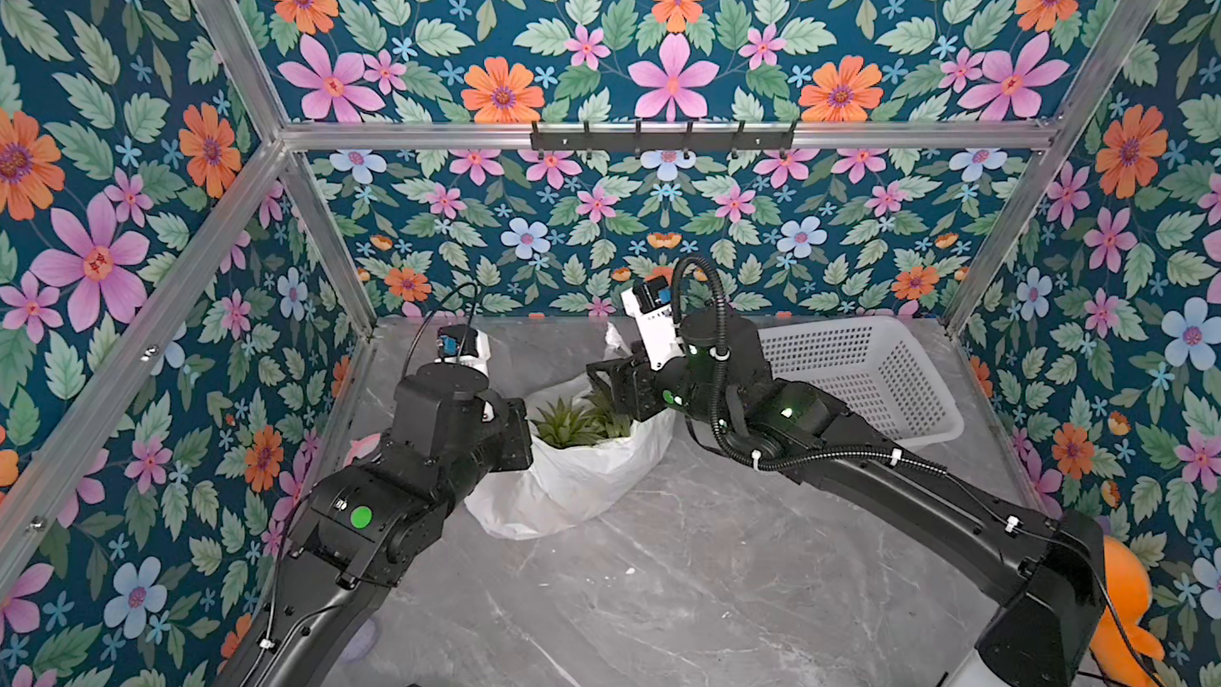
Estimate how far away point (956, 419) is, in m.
0.96
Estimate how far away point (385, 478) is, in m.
0.48
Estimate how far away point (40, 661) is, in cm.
59.3
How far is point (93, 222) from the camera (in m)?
0.65
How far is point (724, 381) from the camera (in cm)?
56.9
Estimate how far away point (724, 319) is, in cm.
51.4
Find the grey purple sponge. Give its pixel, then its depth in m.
(364, 641), 0.822 m
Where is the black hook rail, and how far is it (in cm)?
(586, 138), 93.9 cm
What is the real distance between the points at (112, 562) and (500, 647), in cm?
45.9
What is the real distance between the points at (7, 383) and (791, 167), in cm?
101.3
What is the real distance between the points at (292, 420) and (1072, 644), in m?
1.07
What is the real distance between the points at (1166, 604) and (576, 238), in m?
1.01
